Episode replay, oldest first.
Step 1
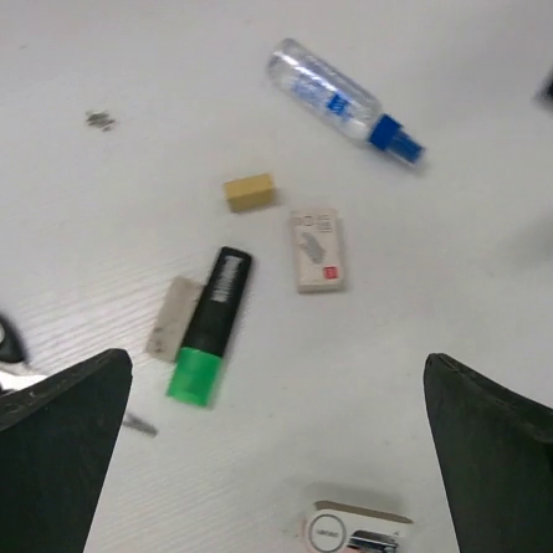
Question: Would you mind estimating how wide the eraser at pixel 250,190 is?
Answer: 22 millimeters.

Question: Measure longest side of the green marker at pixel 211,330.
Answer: 104 millimeters.

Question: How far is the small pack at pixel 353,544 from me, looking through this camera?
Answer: 275 millimeters.

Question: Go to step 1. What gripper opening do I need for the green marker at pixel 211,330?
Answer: 27 millimeters.

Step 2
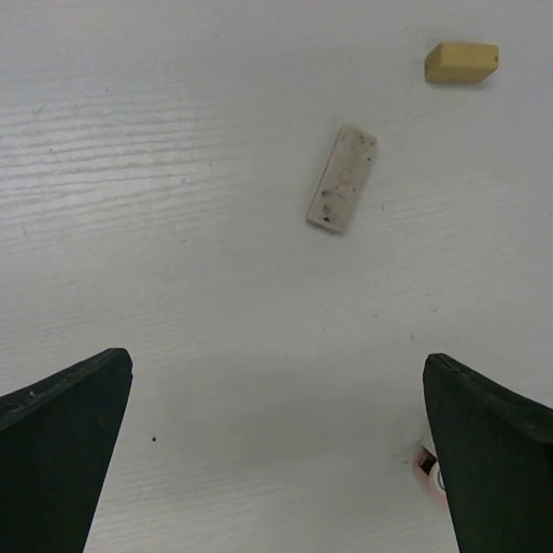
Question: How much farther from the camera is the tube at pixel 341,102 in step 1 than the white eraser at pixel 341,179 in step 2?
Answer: 83 millimeters.

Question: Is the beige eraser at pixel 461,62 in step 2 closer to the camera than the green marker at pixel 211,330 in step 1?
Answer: Yes.

